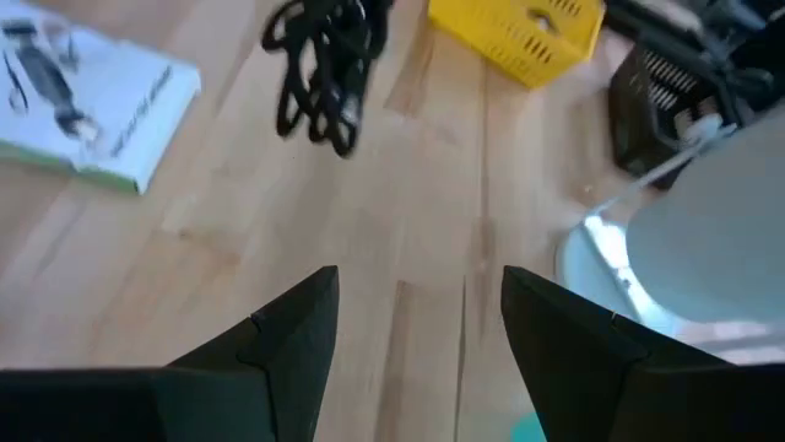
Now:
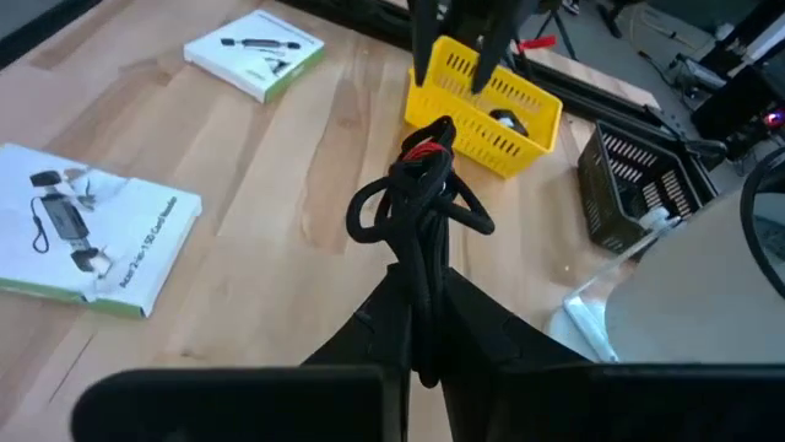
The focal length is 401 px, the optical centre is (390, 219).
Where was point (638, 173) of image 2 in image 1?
[673, 99]
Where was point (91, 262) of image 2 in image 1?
[77, 126]
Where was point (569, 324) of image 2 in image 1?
[586, 244]
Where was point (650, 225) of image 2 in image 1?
[697, 135]
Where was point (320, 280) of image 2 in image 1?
[329, 174]
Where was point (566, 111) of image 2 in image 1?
[606, 23]
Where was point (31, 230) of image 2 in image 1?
[6, 84]
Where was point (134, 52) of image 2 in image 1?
out of view
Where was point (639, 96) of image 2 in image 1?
[683, 20]
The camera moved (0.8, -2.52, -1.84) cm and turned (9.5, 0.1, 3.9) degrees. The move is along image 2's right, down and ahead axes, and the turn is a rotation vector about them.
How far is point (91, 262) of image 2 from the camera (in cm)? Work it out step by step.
In image 1: (77, 126)
Lens distortion: small
With the camera's turn undone = (77, 126) rotated by (-9.5, -0.1, -3.9) degrees = (79, 215)
Shift in y = 215 - 262 = -47 px
Pixels from centre = 215 - 219 = -4 px
Depth = (focal length * move down - pixels from centre * move ahead) / shift = (401 * (-2.52) - (-4) * (-1.84)) / (-47) = (-1010.52 - 7.36) / (-47) = -1017.88 / (-47) = 21.7 cm
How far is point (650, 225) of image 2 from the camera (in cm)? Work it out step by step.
In image 1: (697, 135)
Lens distortion: small
With the camera's turn undone = (697, 135) rotated by (-9.5, -0.1, -3.9) degrees = (684, 183)
Shift in y = 183 - 225 = -42 px
Pixels from centre = 183 - 219 = -36 px
Depth = (focal length * move down - pixels from centre * move ahead) / shift = (401 * (-2.52) - (-36) * (-1.84)) / (-42) = (-1010.52 - 66.24) / (-42) = -1076.76 / (-42) = 25.6 cm
